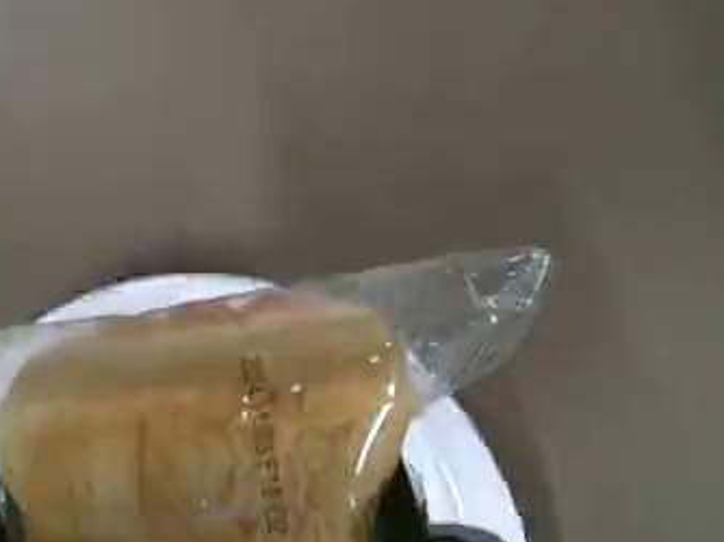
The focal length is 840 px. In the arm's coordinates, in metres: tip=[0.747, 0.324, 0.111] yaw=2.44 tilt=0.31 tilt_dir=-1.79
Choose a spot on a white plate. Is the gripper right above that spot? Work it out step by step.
White plate: pixel (464, 488)
Going straight down, the gripper lands at: (212, 466)
Error right in the picture ~ 0.052 m
Error up in the picture ~ -0.020 m
Picture right, in the arm's axes = (cos(yaw), sin(yaw)) = (cos(2.44), sin(2.44)) = (-0.764, 0.645)
Picture up, in the arm's axes = (-sin(yaw), cos(yaw)) = (-0.645, -0.764)
Move = error right * picture right + error up * picture up = 0.052 * (-0.764, 0.645) + (-0.020) * (-0.645, -0.764) = (-0.027, 0.049) m
Target = tip + move = (0.747, 0.324) + (-0.027, 0.049) = (0.720, 0.373) m
Distance to move = sqrt((-0.027)**2 + 0.049**2) = 0.056 m
Lined up (within 0.02 m)? 0.056 >= 0.02, so no
